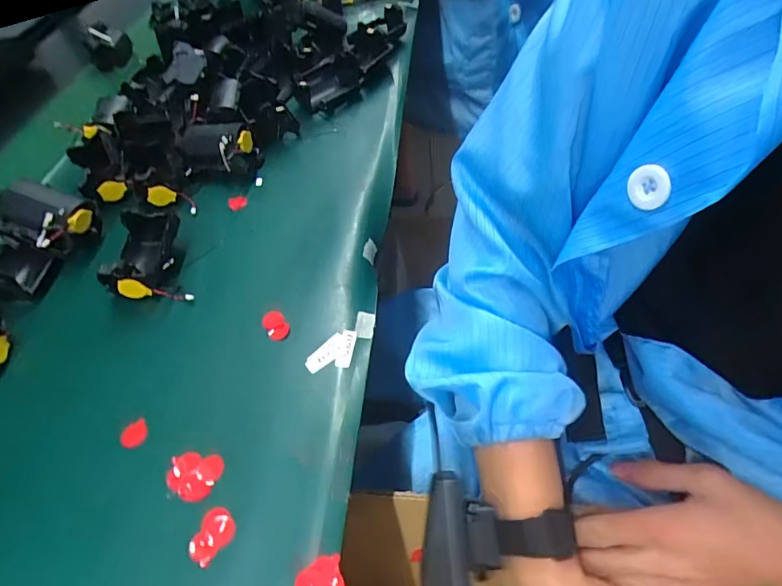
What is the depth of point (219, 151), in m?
0.44
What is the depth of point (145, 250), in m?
0.36
